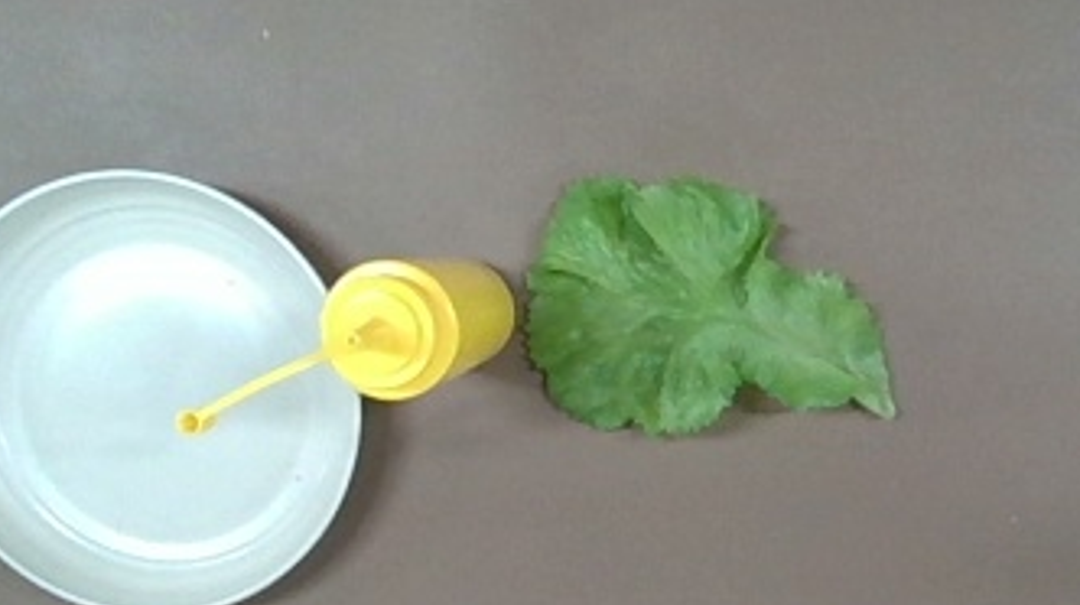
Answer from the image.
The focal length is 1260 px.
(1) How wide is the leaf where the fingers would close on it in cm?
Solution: about 10.2 cm
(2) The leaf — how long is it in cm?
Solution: about 14.9 cm
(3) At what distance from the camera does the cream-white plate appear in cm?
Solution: about 56.4 cm
